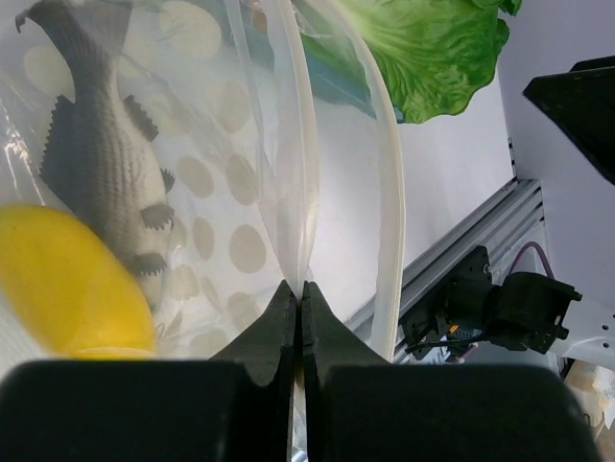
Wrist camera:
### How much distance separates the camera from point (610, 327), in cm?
roughly 41.6cm

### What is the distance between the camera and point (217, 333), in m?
roughly 0.321m

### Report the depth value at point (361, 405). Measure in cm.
roughly 3.2cm

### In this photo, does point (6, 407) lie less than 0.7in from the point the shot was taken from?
no

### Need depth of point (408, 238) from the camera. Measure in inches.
roughly 19.9in

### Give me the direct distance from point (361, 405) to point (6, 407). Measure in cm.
roughly 2.8cm

